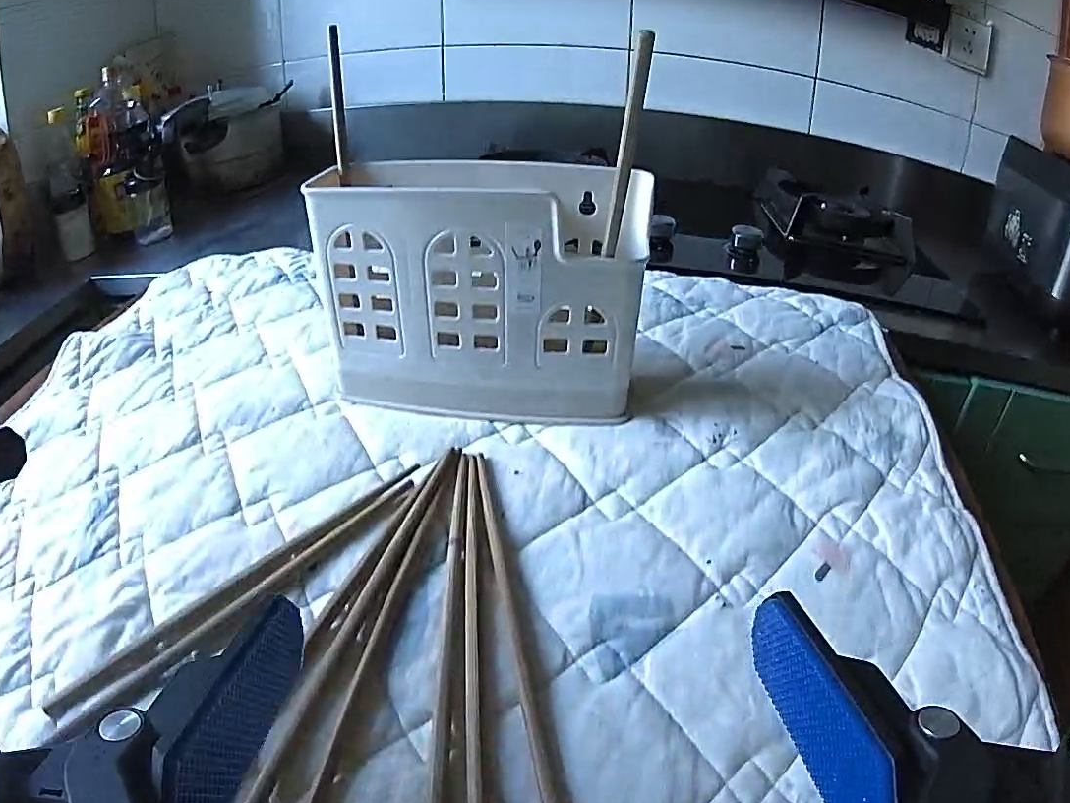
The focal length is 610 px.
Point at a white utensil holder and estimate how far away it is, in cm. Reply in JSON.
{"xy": [462, 282], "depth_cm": 32.4}
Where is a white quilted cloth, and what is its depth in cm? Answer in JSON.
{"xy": [189, 434], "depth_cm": 36.1}
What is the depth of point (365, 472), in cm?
33.6
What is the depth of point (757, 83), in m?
0.866
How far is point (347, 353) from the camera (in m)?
0.374
